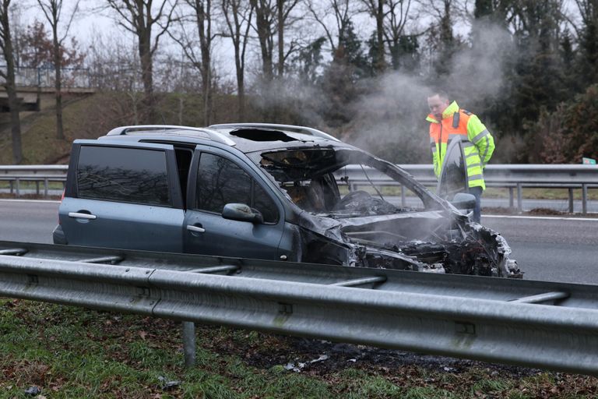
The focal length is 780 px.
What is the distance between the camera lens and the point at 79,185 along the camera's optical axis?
22.6ft

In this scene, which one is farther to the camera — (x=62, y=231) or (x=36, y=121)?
(x=36, y=121)

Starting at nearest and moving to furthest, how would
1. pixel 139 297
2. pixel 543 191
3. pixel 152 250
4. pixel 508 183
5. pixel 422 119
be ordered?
1. pixel 139 297
2. pixel 152 250
3. pixel 508 183
4. pixel 543 191
5. pixel 422 119

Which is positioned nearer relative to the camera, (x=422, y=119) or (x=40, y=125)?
(x=422, y=119)

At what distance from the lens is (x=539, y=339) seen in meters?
3.17

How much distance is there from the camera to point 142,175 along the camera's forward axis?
6.57 meters

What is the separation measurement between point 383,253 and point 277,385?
148 cm

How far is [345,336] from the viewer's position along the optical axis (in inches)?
143

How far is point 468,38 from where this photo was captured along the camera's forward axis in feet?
91.4

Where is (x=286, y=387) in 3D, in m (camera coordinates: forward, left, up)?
(4.43, 0.07, -1.07)

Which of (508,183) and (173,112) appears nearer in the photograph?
(508,183)

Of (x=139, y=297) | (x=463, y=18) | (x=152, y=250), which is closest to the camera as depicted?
(x=139, y=297)

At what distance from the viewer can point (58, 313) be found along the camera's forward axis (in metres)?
6.38

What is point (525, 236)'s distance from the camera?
11016 mm

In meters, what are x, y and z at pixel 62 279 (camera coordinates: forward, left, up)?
(4.70, 1.43, -0.48)

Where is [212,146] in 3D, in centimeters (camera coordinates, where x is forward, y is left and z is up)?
(629, 70, 43)

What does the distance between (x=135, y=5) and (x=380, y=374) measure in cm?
3218

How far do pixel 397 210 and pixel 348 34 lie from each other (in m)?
30.5

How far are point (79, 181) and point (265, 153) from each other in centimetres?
175

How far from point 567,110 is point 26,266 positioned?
23519 millimetres

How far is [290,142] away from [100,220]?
1.75m

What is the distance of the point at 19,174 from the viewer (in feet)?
71.6

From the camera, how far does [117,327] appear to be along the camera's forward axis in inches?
235
